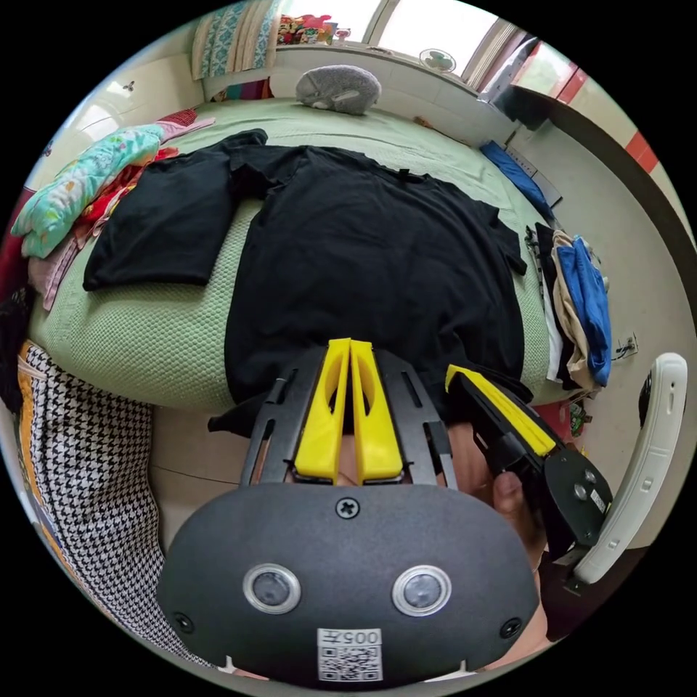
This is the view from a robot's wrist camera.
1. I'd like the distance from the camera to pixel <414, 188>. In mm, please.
374
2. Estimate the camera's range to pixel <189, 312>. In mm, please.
224
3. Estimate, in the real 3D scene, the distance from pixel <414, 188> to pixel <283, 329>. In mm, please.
443
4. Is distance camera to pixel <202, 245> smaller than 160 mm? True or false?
false
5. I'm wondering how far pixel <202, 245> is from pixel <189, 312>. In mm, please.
98
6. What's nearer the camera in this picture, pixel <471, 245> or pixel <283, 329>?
pixel <283, 329>
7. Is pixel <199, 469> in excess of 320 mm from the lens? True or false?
true
